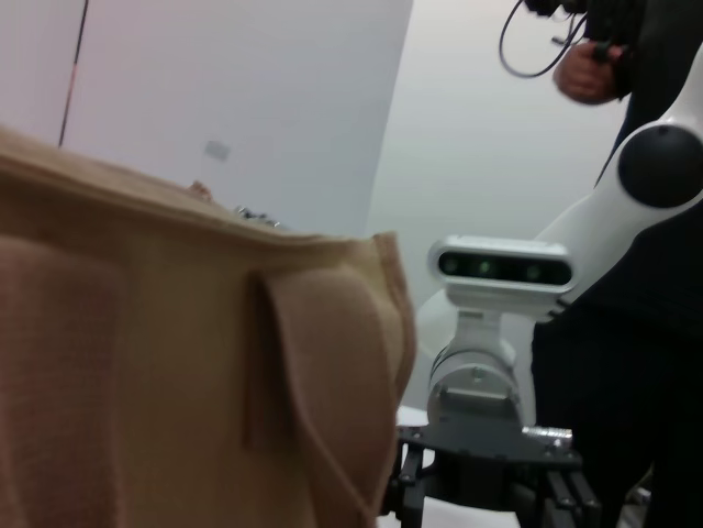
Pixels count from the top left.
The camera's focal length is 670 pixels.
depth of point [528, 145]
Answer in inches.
63.9 in
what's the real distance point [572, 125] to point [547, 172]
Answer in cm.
12.0 cm
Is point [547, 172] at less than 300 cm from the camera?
Yes
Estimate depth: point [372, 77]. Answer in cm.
77.1 cm
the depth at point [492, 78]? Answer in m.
1.607 m
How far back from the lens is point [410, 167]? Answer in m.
1.642 m
